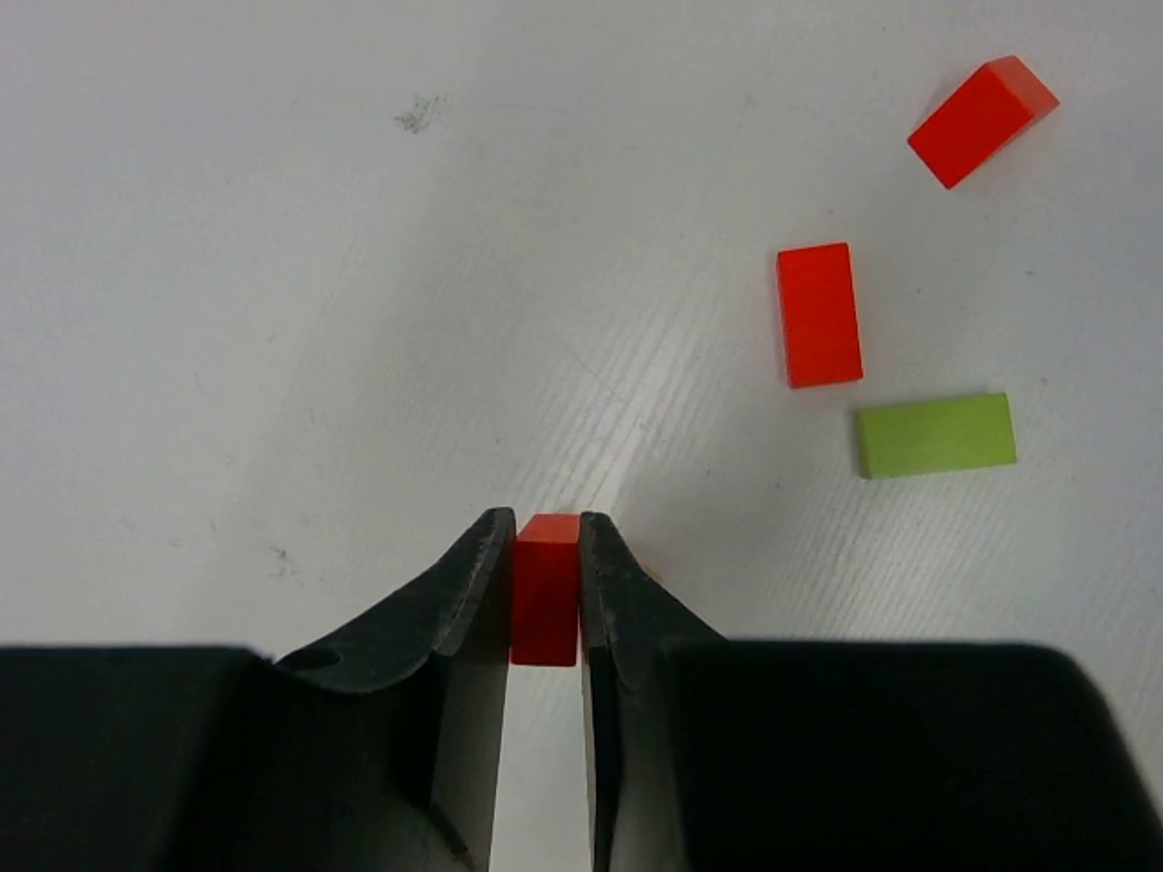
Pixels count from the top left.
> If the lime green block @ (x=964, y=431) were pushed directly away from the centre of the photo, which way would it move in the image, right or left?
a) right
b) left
a
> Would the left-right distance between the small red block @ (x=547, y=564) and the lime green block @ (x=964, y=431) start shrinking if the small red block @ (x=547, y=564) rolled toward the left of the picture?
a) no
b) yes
a
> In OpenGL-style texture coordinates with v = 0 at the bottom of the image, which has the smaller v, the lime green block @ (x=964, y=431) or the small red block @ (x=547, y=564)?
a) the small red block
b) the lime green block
a
